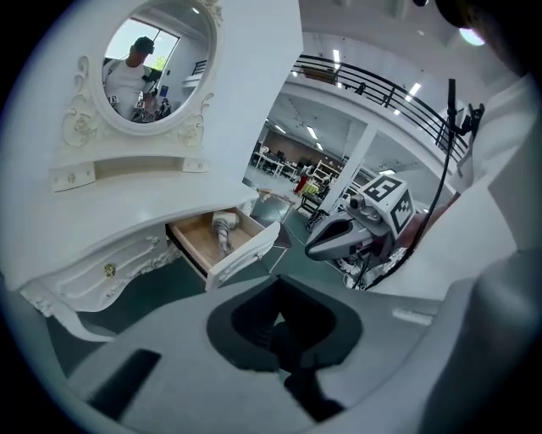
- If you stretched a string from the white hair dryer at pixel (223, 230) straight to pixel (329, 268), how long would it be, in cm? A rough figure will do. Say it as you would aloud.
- one hundred eighty-seven centimetres
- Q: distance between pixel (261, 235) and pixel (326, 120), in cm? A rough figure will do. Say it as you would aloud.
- four hundred fourteen centimetres
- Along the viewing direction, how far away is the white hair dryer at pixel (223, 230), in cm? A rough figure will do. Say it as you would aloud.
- forty-nine centimetres
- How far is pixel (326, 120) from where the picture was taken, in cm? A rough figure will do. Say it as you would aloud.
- three hundred five centimetres
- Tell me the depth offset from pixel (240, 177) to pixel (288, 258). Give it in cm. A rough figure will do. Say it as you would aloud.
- forty-one centimetres
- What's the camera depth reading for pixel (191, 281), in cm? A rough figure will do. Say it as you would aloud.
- eighty-four centimetres
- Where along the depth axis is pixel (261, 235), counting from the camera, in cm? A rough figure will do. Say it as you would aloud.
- fifty centimetres
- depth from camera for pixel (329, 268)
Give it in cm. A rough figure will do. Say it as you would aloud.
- one hundred eighty-two centimetres
